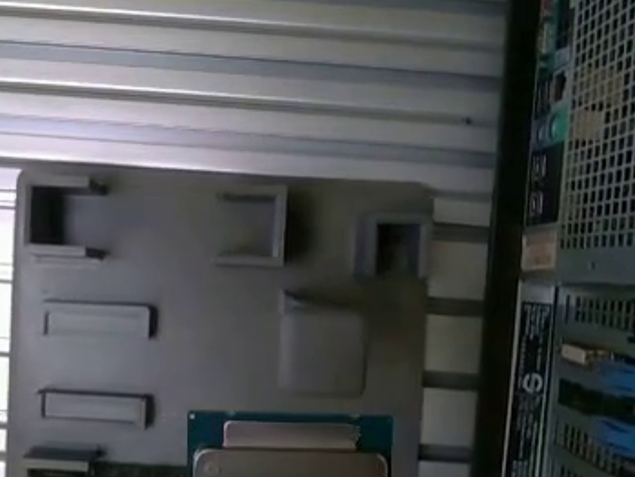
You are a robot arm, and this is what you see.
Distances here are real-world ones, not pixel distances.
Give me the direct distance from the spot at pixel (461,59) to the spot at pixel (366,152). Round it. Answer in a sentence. The estimated distance from the spot at pixel (366,152) to the spot at pixel (461,59) is 0.07 m.
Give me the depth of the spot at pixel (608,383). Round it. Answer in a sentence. The spot at pixel (608,383) is at a depth of 0.26 m.
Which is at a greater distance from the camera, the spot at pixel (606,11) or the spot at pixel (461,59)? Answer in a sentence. Given the spot at pixel (606,11) and the spot at pixel (461,59), the farther one from the lens is the spot at pixel (461,59).
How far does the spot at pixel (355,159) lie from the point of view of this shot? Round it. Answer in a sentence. The spot at pixel (355,159) lies at roughly 0.39 m from the camera.
